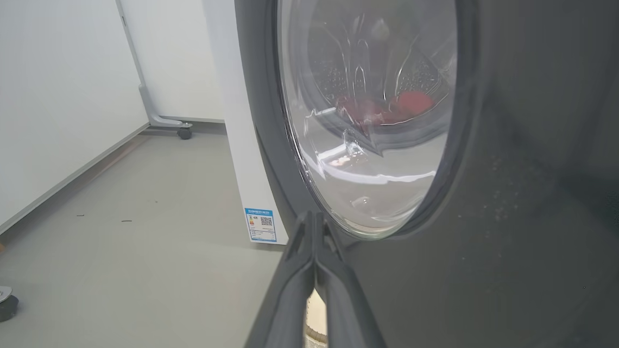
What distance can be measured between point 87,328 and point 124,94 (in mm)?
869

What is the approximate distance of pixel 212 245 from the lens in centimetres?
55.5

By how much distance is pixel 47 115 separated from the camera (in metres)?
0.722

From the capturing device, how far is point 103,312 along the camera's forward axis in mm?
412

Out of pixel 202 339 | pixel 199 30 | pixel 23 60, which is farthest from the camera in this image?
pixel 199 30

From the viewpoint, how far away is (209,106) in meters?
1.073

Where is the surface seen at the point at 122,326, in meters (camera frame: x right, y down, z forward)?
(-0.300, 0.244, 0.402)

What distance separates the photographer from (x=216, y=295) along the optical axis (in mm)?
474

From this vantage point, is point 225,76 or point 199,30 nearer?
point 225,76

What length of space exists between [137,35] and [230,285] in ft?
3.254

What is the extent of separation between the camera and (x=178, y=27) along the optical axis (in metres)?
0.941

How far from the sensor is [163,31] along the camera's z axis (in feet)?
3.135

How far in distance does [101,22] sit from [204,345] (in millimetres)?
1048

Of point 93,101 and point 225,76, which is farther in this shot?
point 93,101

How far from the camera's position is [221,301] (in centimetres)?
46.6

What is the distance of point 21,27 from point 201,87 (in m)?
0.503

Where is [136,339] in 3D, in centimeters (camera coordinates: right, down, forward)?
(-27.2, 26.0, 39.2)

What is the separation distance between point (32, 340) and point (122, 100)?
33.56 inches

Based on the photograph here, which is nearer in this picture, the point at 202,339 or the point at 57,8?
the point at 202,339

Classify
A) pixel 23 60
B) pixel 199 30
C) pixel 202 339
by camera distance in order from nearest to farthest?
1. pixel 202 339
2. pixel 23 60
3. pixel 199 30

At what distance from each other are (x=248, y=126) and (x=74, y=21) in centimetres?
77.5

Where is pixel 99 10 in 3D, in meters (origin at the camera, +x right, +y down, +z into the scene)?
(-0.689, -0.539, 0.865)

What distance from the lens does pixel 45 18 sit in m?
0.703
